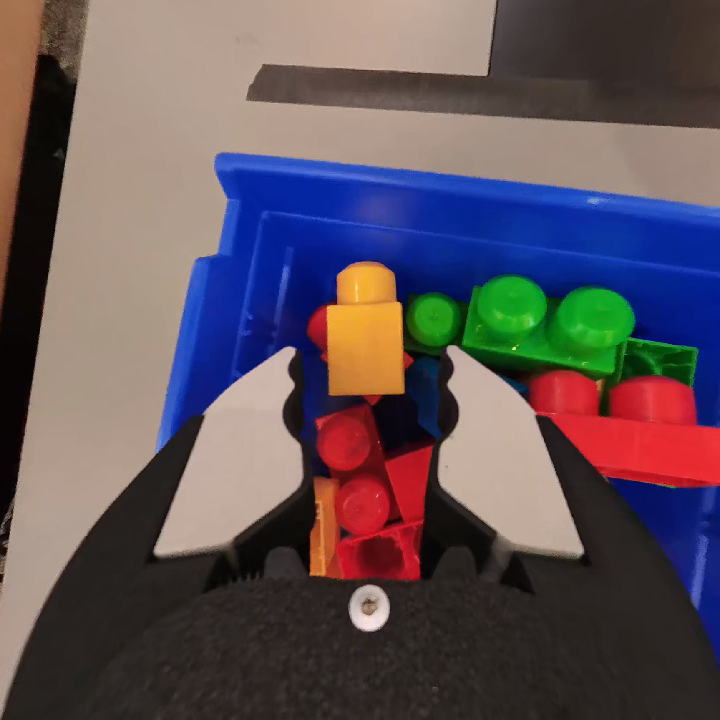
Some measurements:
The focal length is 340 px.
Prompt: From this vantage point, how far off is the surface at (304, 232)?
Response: Maybe 5.7 in.

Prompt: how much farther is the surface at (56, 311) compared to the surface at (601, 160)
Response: Looks like 1.5 in.

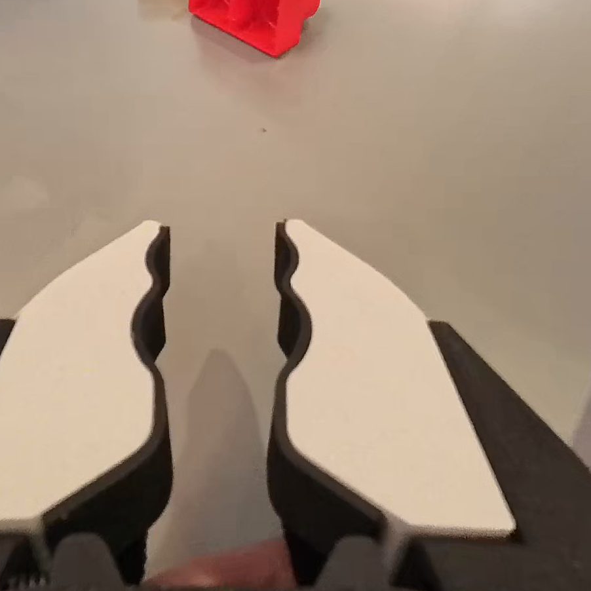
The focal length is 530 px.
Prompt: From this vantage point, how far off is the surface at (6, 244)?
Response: Maybe 7.9 in.

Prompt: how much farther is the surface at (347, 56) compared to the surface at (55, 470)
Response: Looks like 7.8 in.

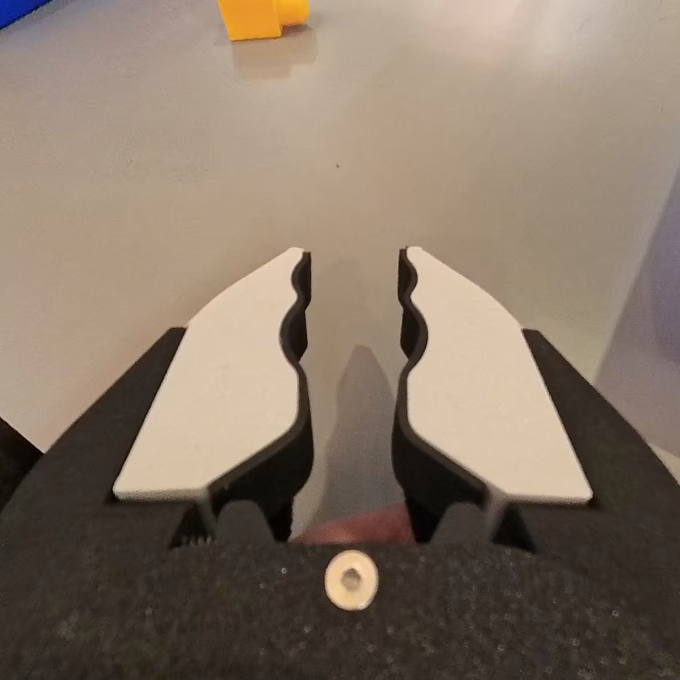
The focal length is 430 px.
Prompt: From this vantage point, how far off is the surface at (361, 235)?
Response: Maybe 8.1 in.

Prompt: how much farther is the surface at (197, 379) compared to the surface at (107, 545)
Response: Looks like 0.9 in.

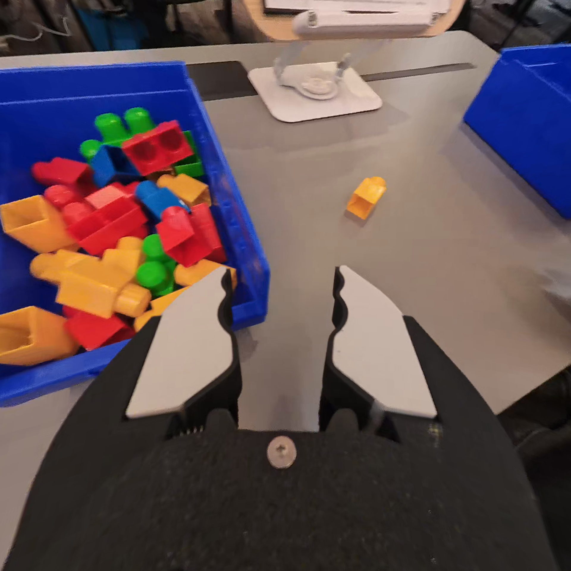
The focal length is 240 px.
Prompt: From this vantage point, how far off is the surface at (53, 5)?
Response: Maybe 69.4 in.

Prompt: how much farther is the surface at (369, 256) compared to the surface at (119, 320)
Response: Looks like 3.9 in.

